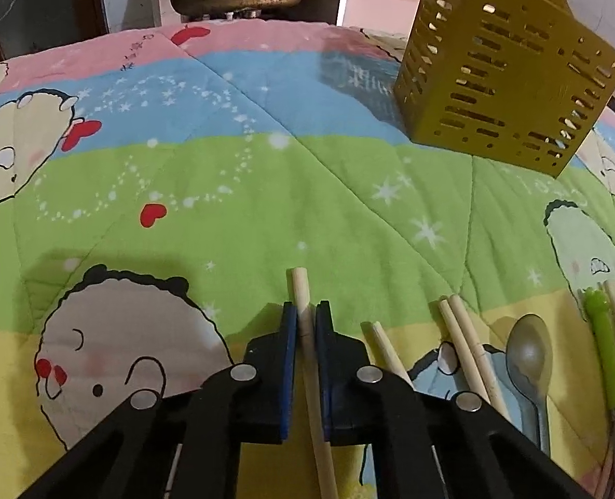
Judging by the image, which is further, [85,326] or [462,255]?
[462,255]

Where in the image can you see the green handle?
(605, 350)

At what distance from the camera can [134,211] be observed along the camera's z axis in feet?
0.481

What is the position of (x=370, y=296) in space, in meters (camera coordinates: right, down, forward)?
(0.028, 0.021, 0.139)

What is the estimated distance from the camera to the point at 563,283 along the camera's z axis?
0.150 meters

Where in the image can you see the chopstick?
(313, 401)

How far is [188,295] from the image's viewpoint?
0.130 meters

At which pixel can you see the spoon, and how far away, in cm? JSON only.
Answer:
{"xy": [530, 360], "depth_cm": 12.4}

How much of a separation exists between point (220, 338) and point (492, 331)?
0.124 metres

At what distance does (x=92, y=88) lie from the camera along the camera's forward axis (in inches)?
7.89

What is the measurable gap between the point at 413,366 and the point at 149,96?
23.8 cm

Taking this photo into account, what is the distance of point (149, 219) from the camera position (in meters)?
0.145

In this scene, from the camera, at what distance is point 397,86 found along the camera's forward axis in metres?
0.230

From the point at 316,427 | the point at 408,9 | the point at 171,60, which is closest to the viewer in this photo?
the point at 316,427

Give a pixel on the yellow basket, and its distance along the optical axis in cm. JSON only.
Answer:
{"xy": [503, 75], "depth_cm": 15.1}

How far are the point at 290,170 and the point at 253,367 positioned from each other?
117 mm

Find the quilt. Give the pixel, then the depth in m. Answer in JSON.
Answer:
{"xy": [202, 194], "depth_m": 0.156}

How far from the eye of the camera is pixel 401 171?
0.181 meters

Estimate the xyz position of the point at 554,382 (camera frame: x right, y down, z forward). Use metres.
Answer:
(0.128, 0.071, 0.119)

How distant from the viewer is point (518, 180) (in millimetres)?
195

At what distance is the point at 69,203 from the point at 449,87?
9.29 inches

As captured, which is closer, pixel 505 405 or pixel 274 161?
pixel 505 405
